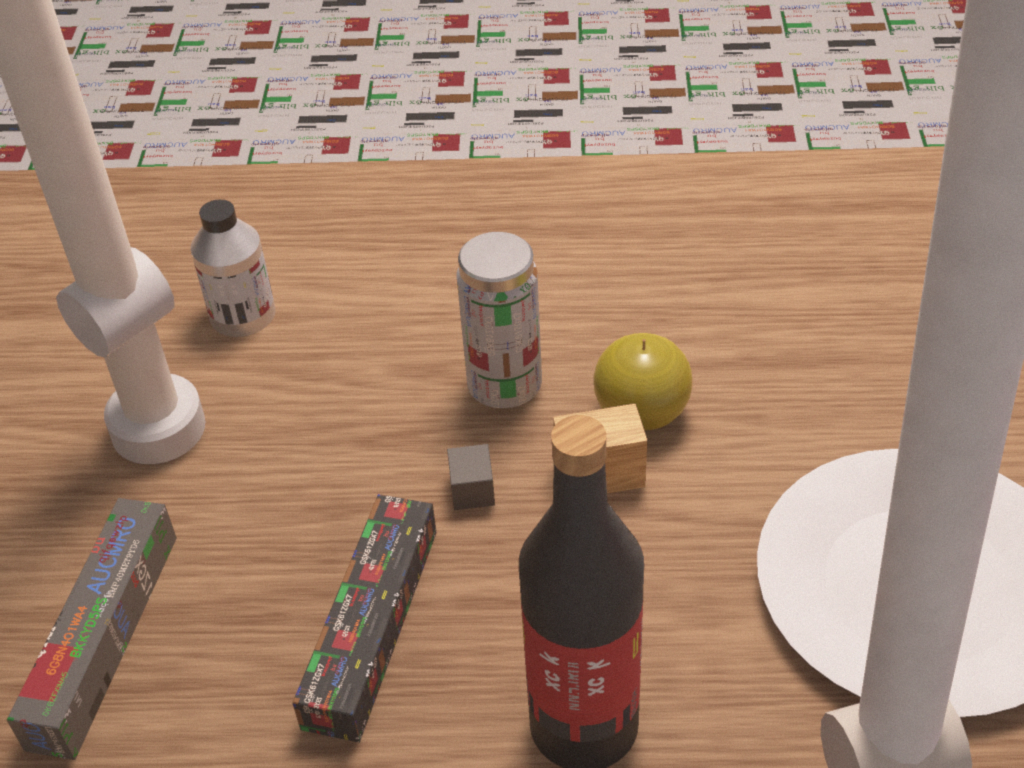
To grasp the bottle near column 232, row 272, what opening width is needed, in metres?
0.058m
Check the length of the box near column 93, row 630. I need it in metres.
0.201m
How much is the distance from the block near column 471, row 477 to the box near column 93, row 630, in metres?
0.301m
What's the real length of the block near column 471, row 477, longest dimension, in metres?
0.049m
